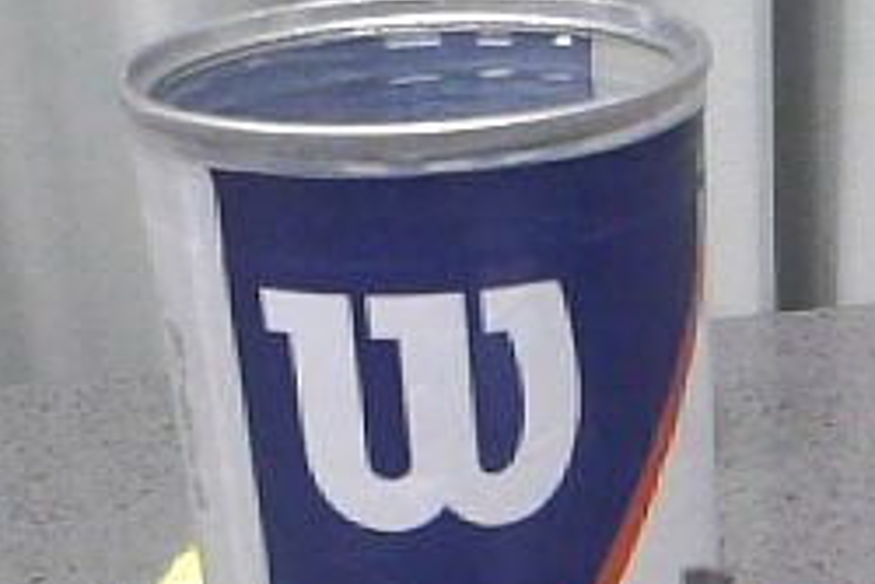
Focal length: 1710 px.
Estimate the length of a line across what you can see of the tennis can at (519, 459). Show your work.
Real size ≈ 6.6 cm
Edge pixels: (197, 507), (713, 431)
Apparent size = sqrt((713 - 197)^2 + (507 - 431)^2) = 522 px
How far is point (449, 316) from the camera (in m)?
0.19
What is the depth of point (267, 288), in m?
0.19
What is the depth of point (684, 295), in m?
0.21
